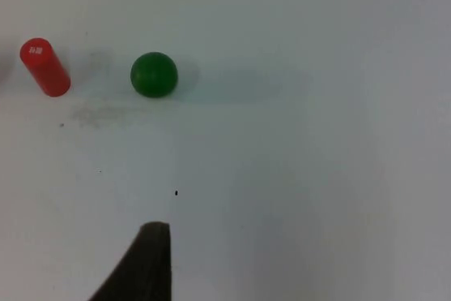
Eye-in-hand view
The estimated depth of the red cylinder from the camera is 44.0 cm.
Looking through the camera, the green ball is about 45.2 cm away.
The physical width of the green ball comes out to 4.4 cm.
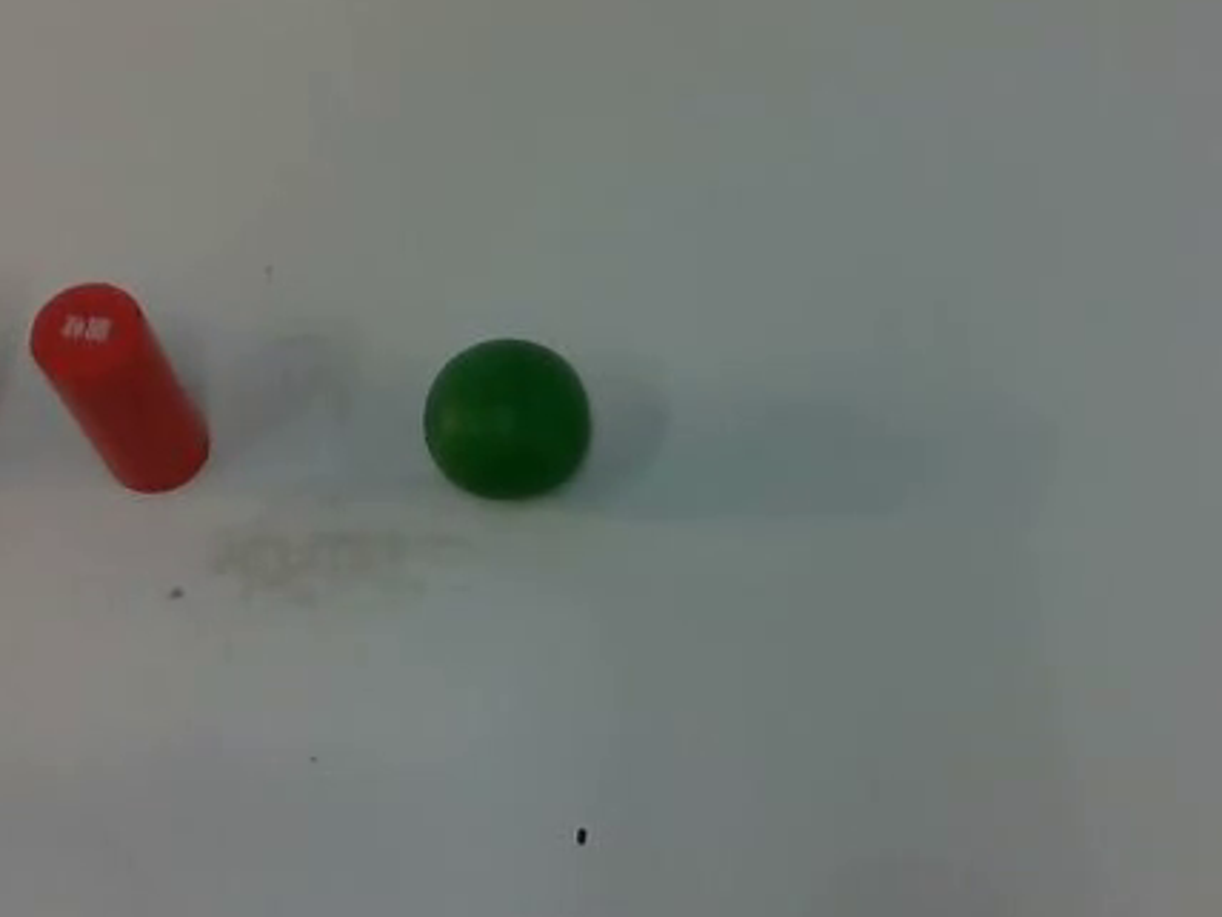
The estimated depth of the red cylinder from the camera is 43.7 cm.
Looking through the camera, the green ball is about 45.1 cm away.
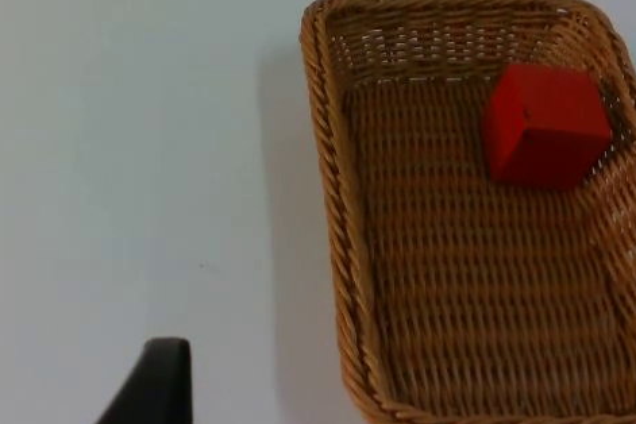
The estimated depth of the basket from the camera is 44.7 cm.
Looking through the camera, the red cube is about 45.5 cm away.
